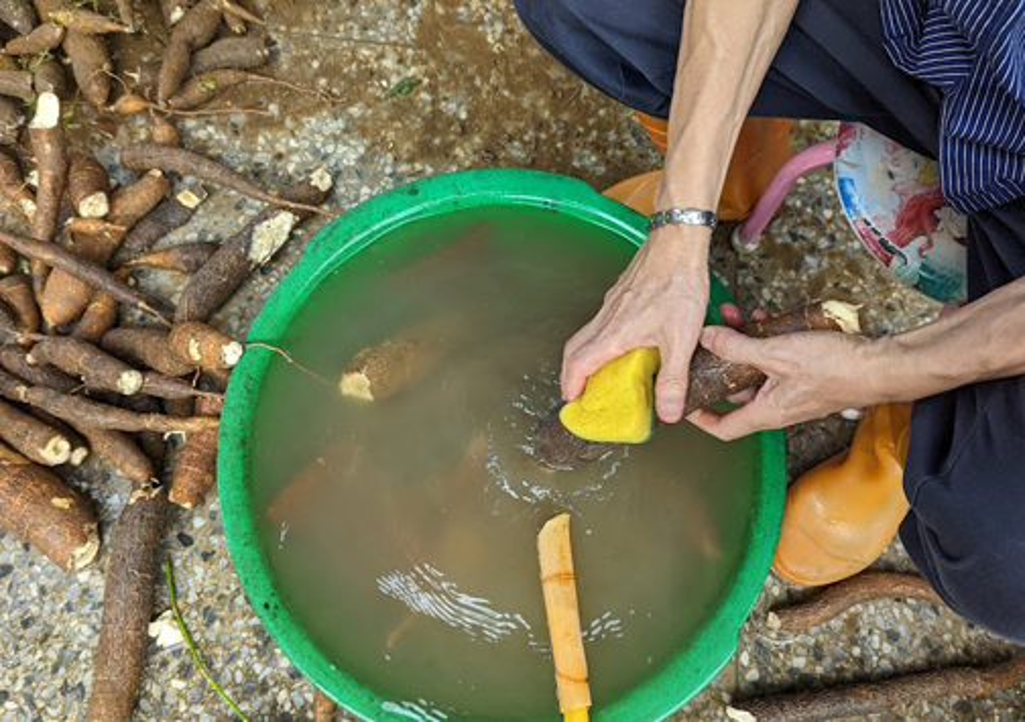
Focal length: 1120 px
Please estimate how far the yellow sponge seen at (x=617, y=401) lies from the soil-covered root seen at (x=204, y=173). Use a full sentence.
The yellow sponge seen at (x=617, y=401) and the soil-covered root seen at (x=204, y=173) sit about 595 mm from each other.
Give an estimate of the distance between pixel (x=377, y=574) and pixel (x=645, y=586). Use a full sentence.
Pixel (x=377, y=574) and pixel (x=645, y=586) are 238 mm apart.
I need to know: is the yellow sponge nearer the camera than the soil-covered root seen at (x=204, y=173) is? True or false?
True.
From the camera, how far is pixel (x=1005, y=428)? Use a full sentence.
The camera depth at pixel (x=1005, y=428) is 784 mm.
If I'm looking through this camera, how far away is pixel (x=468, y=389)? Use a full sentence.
The estimated depth of pixel (x=468, y=389) from the camera is 1029 mm.
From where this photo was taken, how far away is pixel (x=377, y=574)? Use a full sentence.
The camera is separated from pixel (x=377, y=574) by 992 mm.
